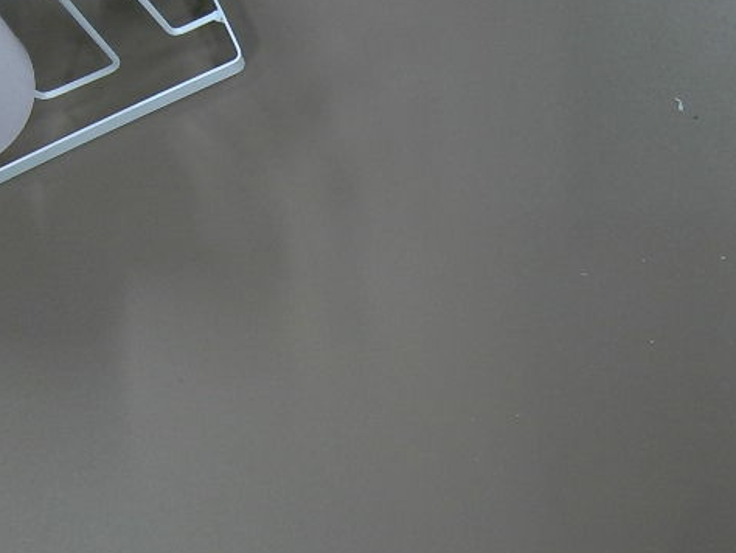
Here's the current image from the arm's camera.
Question: Is point column 112, row 527 at less than 0.5 metres from the camera? Answer yes or no.
Answer: yes

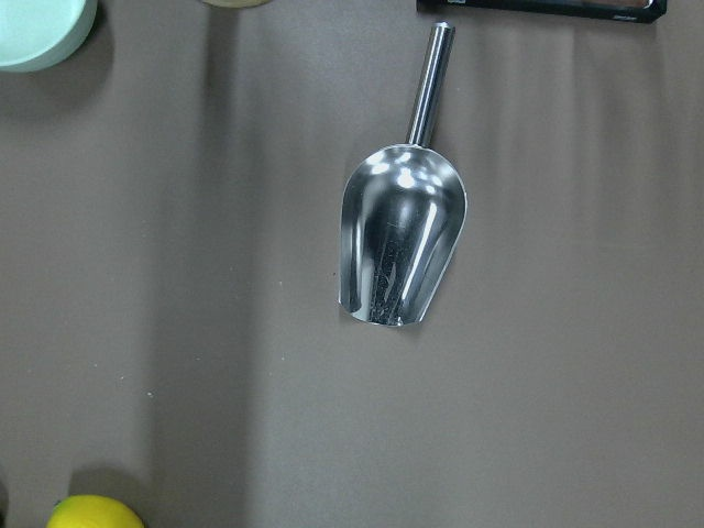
Question: Is point column 355, row 233 at less than 0.2 metres from the camera? Answer yes or no.
Answer: no

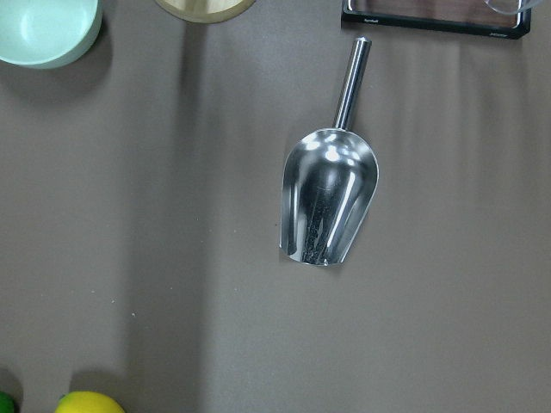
Question: Is point column 515, row 38 at less than 0.3 metres from the camera? Answer yes or no.
Answer: no

